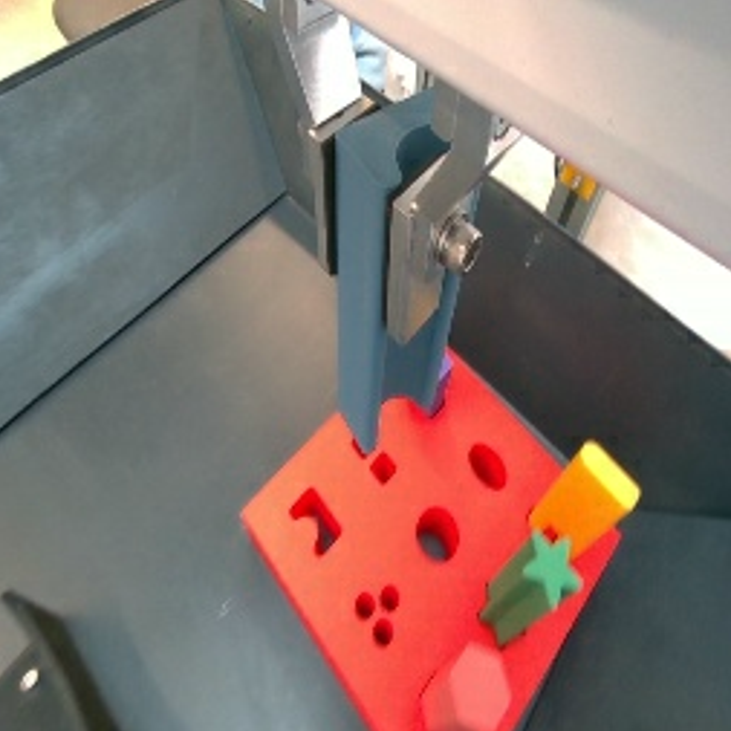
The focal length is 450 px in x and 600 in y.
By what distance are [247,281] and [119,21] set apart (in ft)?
0.839

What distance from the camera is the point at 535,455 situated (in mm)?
416

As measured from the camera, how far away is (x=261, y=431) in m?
0.463

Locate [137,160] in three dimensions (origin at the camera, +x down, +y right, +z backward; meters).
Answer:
(-0.176, -0.261, -0.507)

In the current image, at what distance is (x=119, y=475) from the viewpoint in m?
0.435

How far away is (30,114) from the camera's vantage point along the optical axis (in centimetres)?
45.3

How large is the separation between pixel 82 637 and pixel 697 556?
1.703ft

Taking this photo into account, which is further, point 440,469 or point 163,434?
point 163,434

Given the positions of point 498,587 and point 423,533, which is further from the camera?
point 423,533

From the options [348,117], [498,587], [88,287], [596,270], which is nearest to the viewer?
[348,117]

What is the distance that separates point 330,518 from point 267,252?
0.286m

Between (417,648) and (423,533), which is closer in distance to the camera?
(417,648)

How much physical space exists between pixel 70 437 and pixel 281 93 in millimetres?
369

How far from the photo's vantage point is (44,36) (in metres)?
1.308

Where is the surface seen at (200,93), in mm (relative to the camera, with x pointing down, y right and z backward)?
(-249, -201, -543)

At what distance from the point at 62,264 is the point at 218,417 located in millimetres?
209

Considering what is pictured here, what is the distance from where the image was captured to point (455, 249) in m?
0.118

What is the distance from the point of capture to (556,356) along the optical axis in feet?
1.439

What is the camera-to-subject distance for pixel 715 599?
347mm

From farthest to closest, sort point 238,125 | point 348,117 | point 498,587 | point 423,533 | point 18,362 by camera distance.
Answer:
1. point 238,125
2. point 18,362
3. point 423,533
4. point 498,587
5. point 348,117

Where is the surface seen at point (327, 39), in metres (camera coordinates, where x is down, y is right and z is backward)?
(-0.069, -0.011, -0.126)

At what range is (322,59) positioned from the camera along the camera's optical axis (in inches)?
4.99

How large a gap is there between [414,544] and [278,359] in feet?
0.720
